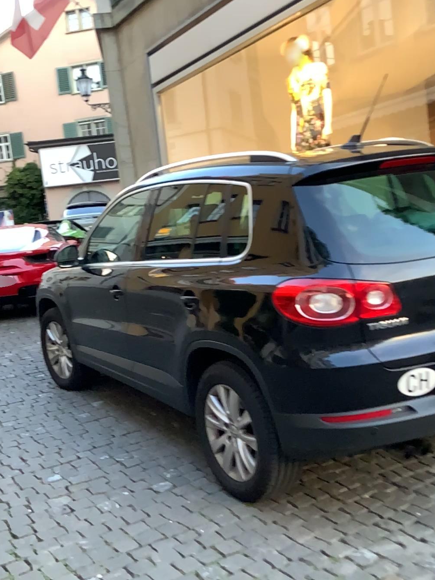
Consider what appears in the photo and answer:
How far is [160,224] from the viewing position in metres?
4.03

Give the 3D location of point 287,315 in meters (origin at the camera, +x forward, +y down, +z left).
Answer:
(2.87, 0.11, -0.29)

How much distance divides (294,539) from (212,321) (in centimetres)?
105

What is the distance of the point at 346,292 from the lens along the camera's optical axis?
2.86 m

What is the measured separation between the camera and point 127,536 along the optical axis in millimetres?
3007

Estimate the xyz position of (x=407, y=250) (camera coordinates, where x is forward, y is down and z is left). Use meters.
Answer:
(2.88, -0.17, -0.80)

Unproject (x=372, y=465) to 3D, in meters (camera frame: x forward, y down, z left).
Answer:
(3.54, 0.90, -0.79)

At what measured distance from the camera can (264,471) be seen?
3191 mm

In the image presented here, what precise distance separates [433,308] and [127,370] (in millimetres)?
2162

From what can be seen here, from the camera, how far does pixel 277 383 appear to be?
2.92 metres

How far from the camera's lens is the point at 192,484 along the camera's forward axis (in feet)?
11.5

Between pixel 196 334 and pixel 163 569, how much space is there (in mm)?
1155

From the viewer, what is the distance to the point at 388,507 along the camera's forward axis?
3.10m

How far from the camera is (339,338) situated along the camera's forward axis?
2.84 metres

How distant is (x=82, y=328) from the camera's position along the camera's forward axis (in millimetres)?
4870
